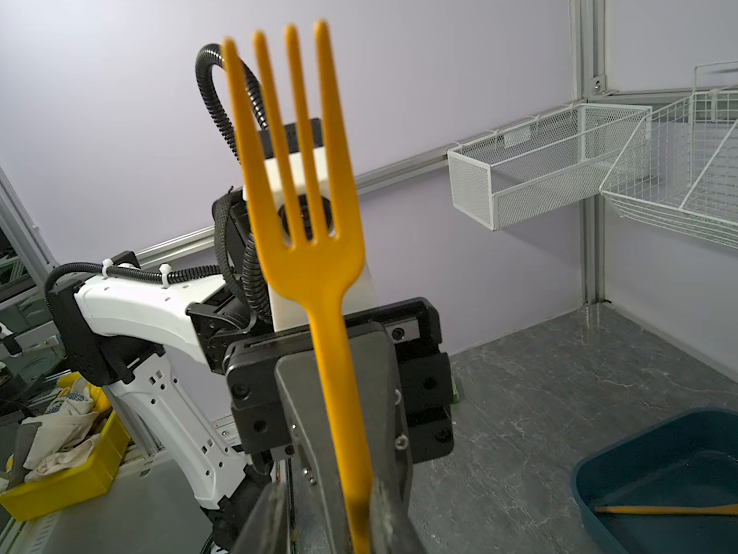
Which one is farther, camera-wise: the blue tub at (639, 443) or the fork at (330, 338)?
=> the blue tub
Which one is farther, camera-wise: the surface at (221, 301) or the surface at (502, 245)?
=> the surface at (502, 245)
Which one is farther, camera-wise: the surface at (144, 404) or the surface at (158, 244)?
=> the surface at (158, 244)
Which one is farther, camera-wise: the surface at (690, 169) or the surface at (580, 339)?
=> the surface at (580, 339)
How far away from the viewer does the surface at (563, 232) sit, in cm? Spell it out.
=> eighty-eight centimetres
